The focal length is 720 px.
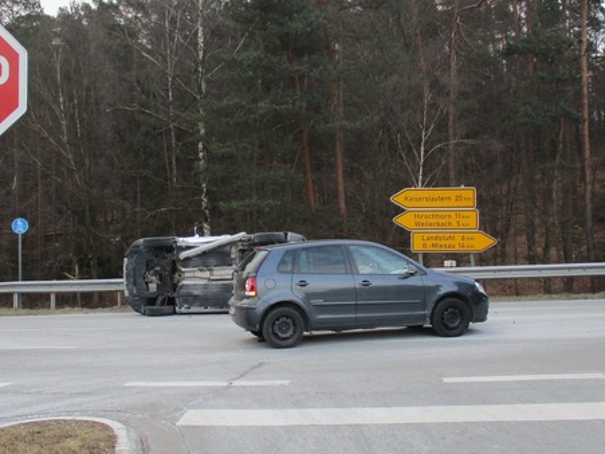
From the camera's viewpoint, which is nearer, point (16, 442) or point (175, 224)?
point (16, 442)

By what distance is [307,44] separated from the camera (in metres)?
27.8

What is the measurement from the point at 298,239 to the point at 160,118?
58.5 ft

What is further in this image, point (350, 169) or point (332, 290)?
point (350, 169)

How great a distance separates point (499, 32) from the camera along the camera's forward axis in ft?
105

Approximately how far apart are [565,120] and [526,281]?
7.01 metres

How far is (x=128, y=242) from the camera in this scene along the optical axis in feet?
119

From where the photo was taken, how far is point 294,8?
27068 millimetres

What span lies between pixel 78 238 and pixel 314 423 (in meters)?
33.7

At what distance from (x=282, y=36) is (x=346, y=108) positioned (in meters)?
4.25

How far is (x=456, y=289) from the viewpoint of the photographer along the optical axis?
11.8 m

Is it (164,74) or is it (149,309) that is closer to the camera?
(149,309)

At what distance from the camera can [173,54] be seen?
31.6 meters

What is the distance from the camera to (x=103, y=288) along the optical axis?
21138mm

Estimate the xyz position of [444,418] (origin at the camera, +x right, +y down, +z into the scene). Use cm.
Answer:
(132, 178, 680)

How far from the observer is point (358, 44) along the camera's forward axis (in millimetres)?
29397

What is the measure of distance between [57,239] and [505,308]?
30.9 m

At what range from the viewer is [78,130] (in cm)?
3771

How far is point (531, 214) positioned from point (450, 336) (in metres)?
25.2

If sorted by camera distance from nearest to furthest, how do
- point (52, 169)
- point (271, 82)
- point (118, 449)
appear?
point (118, 449)
point (271, 82)
point (52, 169)

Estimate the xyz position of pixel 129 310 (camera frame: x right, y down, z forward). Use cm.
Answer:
(-477, 231, 1992)

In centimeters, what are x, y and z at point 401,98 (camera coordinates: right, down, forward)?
(404, -522, 2954)

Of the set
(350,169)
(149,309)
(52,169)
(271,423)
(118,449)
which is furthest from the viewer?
(52,169)
